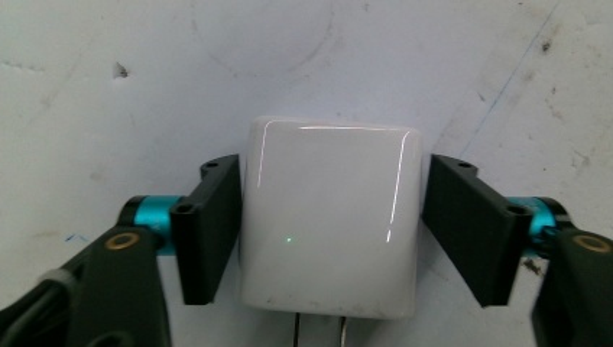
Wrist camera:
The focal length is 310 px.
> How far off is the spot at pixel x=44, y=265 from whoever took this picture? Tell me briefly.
The depth is 10.3 cm.
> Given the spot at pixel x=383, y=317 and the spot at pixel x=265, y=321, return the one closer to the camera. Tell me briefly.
The spot at pixel x=383, y=317 is the nearer one.
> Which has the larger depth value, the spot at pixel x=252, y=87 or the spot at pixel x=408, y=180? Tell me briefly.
The spot at pixel x=252, y=87, I'd say.
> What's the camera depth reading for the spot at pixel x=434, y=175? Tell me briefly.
I'd say 9.0 cm.
